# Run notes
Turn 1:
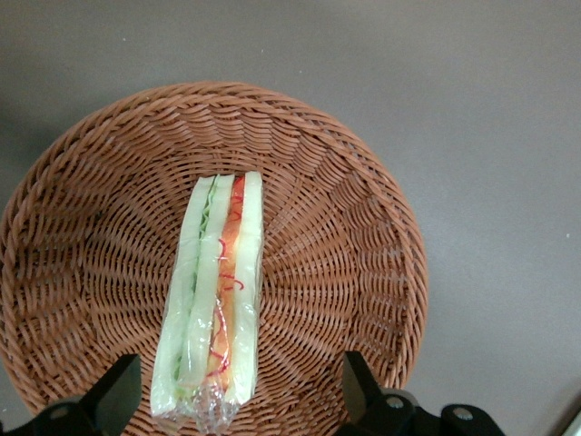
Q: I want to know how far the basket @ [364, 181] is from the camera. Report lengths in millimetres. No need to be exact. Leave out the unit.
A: 236
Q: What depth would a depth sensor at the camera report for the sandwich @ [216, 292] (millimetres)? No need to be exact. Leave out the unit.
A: 191
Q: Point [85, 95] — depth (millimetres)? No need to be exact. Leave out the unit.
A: 266
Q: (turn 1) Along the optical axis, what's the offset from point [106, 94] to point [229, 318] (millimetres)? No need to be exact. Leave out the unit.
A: -81
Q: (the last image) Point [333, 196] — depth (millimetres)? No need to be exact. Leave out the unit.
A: 273
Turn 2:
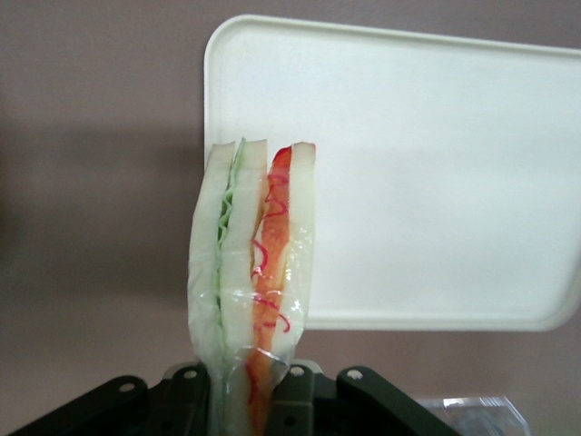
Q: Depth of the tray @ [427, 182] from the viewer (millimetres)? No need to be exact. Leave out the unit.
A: 324
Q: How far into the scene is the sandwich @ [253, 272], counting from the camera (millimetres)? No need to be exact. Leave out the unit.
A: 127
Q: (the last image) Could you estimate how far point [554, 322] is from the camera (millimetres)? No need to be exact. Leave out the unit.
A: 395
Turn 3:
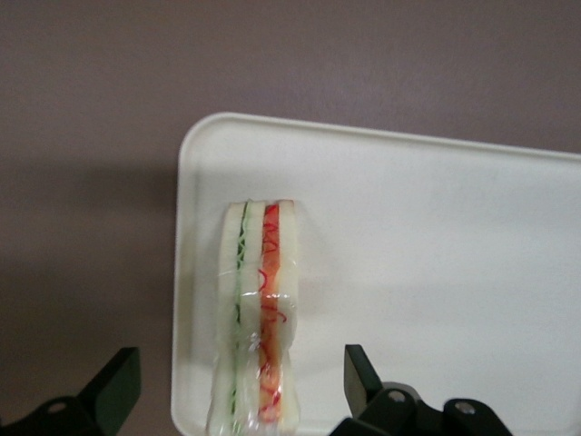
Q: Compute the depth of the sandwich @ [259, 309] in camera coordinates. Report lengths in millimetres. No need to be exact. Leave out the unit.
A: 191
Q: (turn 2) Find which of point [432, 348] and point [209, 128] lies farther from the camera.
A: point [432, 348]
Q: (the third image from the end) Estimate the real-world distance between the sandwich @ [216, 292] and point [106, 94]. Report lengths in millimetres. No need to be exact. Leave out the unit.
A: 185
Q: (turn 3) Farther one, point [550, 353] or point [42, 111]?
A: point [550, 353]
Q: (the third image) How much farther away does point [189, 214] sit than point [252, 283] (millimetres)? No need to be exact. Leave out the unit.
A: 63
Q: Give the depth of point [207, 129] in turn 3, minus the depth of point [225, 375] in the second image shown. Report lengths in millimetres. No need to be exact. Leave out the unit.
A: 131
